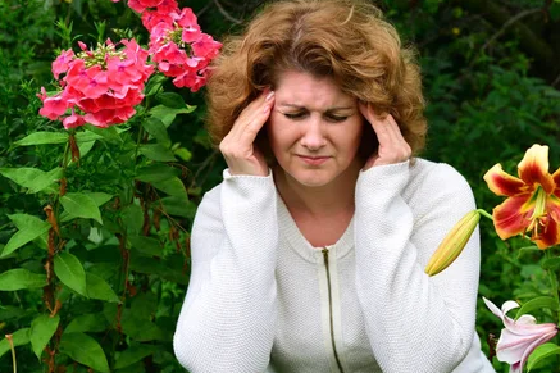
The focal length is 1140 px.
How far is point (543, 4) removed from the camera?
15.8ft

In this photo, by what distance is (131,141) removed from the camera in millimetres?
2286

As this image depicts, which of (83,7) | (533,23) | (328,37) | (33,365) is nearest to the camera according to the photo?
(328,37)

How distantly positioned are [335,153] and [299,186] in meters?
0.21

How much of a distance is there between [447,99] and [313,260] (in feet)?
7.56

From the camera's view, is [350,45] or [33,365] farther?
[33,365]

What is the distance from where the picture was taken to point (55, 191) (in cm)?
213

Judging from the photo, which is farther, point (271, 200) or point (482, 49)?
point (482, 49)

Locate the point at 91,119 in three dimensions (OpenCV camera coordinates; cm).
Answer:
(-31, -11, 190)

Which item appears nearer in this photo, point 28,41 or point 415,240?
point 415,240

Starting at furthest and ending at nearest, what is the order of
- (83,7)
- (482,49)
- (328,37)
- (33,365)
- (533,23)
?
1. (533,23)
2. (482,49)
3. (83,7)
4. (33,365)
5. (328,37)

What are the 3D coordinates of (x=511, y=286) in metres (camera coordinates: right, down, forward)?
(0.78, 0.33, 3.82)

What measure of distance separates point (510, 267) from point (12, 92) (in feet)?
6.52

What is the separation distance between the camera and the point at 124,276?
93.8 inches

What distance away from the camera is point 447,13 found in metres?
4.79

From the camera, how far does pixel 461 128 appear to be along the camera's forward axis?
13.9 feet

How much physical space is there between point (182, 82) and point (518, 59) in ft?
9.26

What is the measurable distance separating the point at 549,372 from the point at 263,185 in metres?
1.56

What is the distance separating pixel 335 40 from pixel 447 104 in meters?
2.29

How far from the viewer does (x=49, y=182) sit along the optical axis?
6.77 feet

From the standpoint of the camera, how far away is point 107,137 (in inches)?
83.3

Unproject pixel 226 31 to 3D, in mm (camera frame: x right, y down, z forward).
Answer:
(-173, -498, 3638)

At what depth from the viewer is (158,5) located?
86.7 inches
